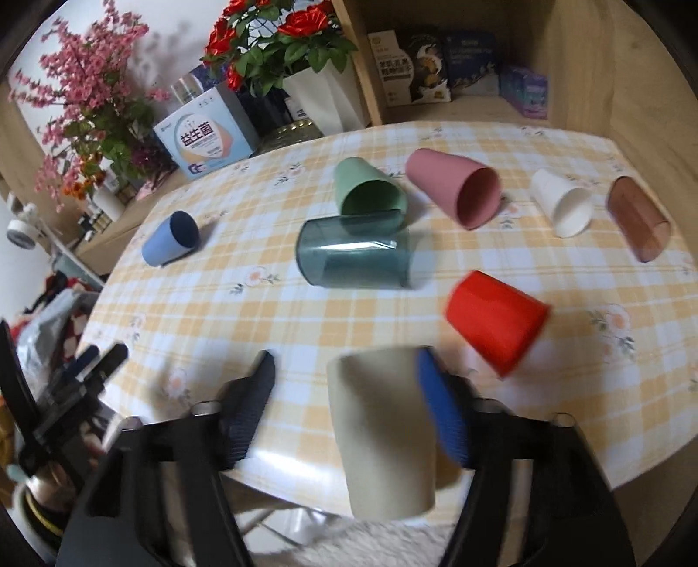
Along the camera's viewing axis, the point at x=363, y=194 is 301 millimeters out.
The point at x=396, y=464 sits 114 millimeters from the camera.
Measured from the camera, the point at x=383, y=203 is 300 millimeters away.
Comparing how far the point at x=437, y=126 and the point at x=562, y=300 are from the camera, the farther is the point at x=437, y=126.
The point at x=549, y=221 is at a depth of 228 millimeters.
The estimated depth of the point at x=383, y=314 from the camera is 241 millimeters.
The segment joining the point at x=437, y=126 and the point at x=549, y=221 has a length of 311 millimeters.
